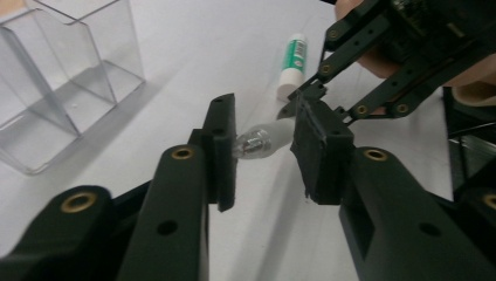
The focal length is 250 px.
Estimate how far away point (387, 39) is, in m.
0.164
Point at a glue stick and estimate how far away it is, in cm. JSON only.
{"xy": [291, 79], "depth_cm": 25.4}
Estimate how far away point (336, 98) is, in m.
0.284
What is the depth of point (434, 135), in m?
0.274
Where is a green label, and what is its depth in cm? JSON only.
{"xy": [296, 46], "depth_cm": 28.8}
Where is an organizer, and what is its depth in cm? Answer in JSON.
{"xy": [71, 69], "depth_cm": 17.2}
